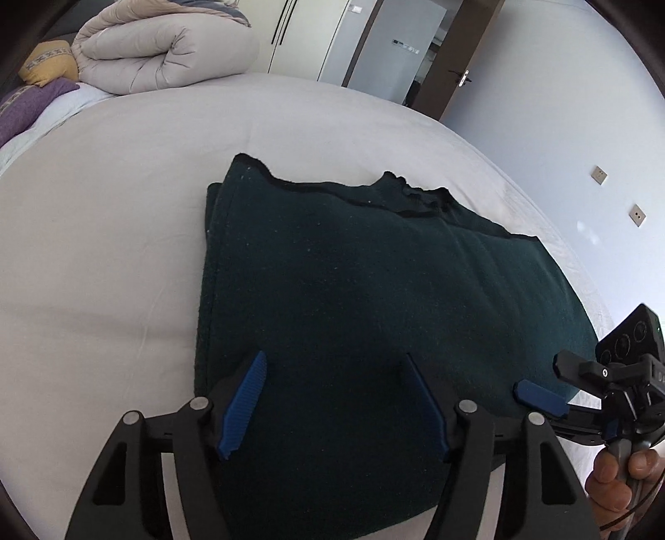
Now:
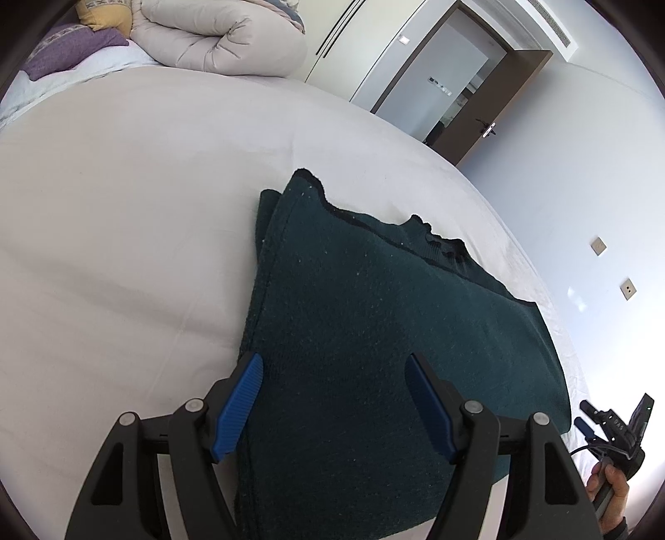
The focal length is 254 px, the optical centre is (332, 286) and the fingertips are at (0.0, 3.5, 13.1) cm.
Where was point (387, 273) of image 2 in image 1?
[343, 237]
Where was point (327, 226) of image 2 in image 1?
[276, 202]
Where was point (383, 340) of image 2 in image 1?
[341, 312]
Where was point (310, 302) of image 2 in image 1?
[260, 283]
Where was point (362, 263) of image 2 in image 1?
[314, 235]
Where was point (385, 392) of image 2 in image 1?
[352, 369]
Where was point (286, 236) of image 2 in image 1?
[230, 222]
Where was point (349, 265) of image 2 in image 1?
[300, 240]
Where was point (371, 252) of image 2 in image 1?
[325, 219]
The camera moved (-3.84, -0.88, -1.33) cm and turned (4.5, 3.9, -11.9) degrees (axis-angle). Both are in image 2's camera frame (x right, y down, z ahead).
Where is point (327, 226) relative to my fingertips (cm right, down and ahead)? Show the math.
In image 1: (276, 202)
Lens distortion: small
Without the rotation = (276, 202) rotated by (-4.5, -3.9, 11.9) degrees = (276, 211)
Disparity in x = 276 - 327 = -51 px
Pixels from centre = 276 - 332 = -56 px
Depth = (focal length * move right - pixels from centre * move ahead) / disparity = (254 * (-3.84) - (-56) * (-1.33)) / (-51) = (-975.36 - 74.48) / (-51) = -1049.84 / (-51) = 20.6 cm
Right of the camera = (x - centre x) * depth / focal length = (327 - 332) * 20.6 / 254 = -0.4 cm
Down from the camera = (y - centre y) * depth / focal length = (226 - 286) * 20.6 / 254 = -4.9 cm
From the fingertips = (right, down, depth) - fingertips = (-0.4, -4.9, 20.6) - (0.0, 3.5, 13.1) = (-0.4, -8.4, 7.5) cm
Between the fingers? no
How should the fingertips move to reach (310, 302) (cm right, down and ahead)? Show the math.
In image 1: (260, 283)
Lens distortion: small
Without the rotation = (260, 283) rotated by (-4.5, -3.9, 11.9) degrees = (241, 286)
Disparity in x = 241 - 310 = -69 px
Pixels from centre = 241 - 332 = -91 px
Depth = (focal length * move right - pixels from centre * move ahead) / disparity = (254 * (-3.84) - (-91) * (-1.33)) / (-69) = (-975.36 - 121.03) / (-69) = -1096.39 / (-69) = 15.9 cm
Right of the camera = (x - centre x) * depth / focal length = (310 - 332) * 15.9 / 254 = -1.4 cm
Down from the camera = (y - centre y) * depth / focal length = (302 - 286) * 15.9 / 254 = 1.0 cm
From the fingertips = (right, down, depth) - fingertips = (-1.4, 1.0, 15.9) - (0.0, 3.5, 13.1) = (-1.4, -2.5, 2.8) cm
Between the fingers? no
